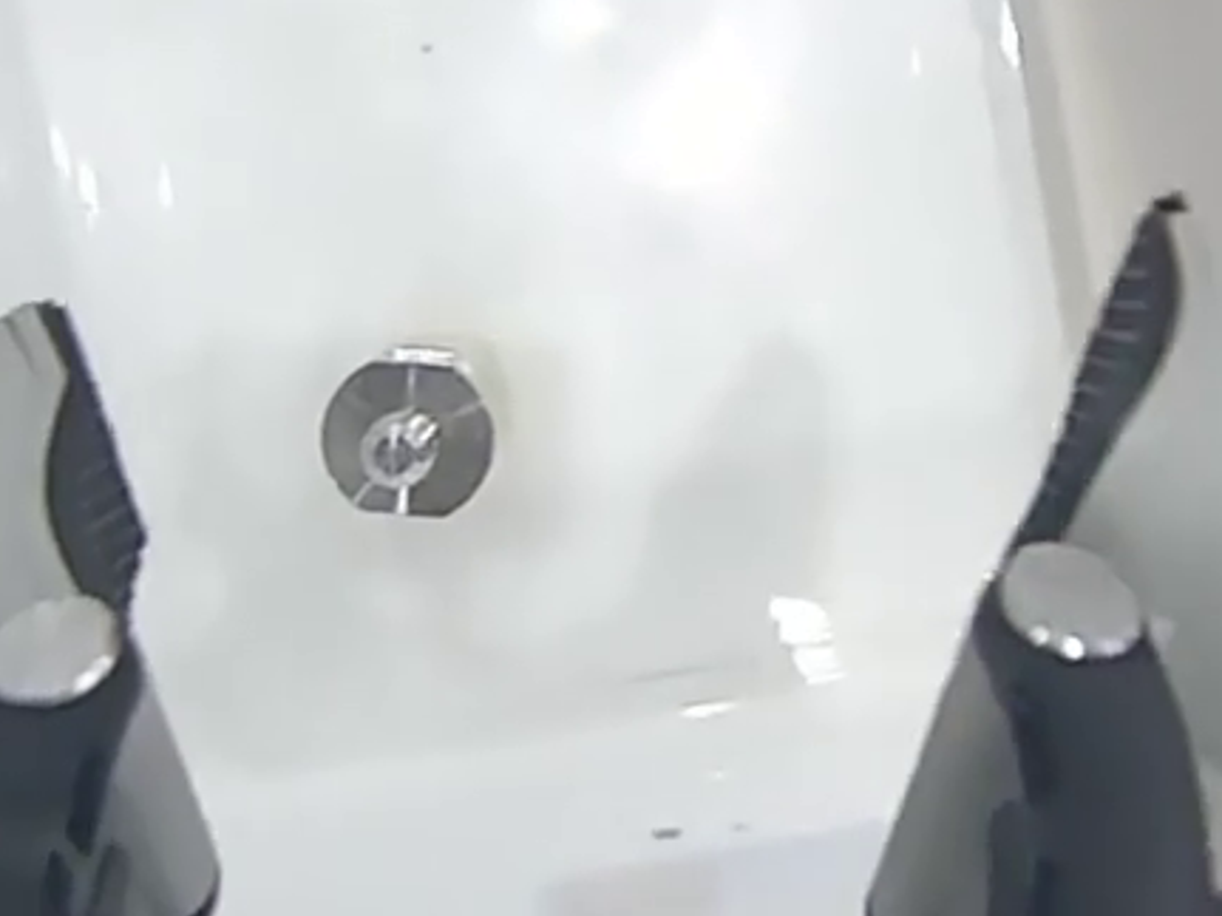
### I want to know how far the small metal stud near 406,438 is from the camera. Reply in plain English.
I'd say 7.7 inches.

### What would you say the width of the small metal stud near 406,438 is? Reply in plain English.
It measures about 1.0 inches.

